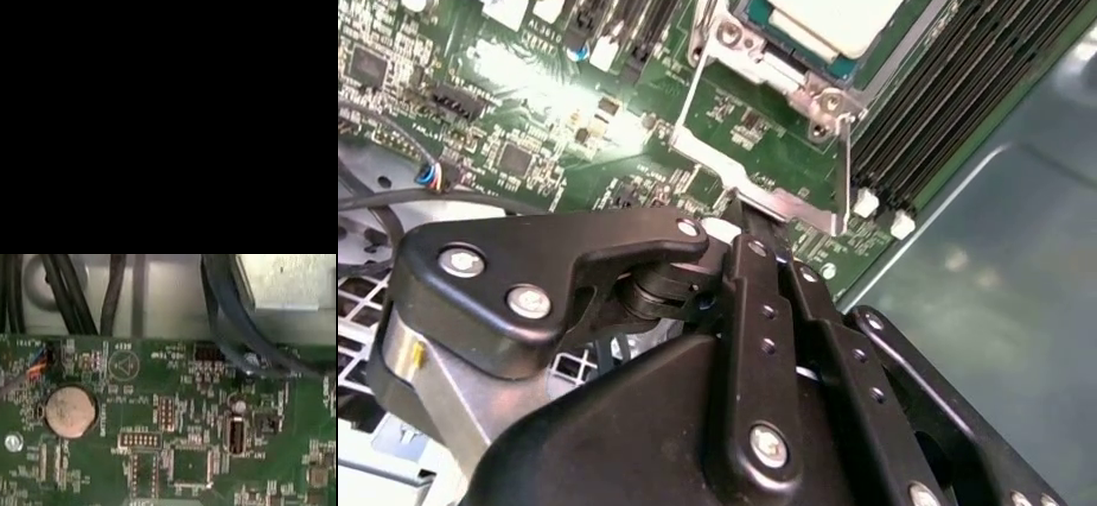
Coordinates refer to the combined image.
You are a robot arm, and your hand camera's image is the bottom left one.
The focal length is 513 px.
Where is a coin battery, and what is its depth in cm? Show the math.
Pixel: (71, 408)
Endpoints: (51, 430), (89, 391)
Size in the image = sqrt((89 - 51)^2 + (430 - 391)^2) = 54 px
Physical size: about 2.2 cm
Distance = focal length * physical size / size in the image = 513 * 2.2 / 54 = 20.9 cm
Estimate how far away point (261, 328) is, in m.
0.216
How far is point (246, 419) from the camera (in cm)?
20.4
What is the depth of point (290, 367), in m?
0.171
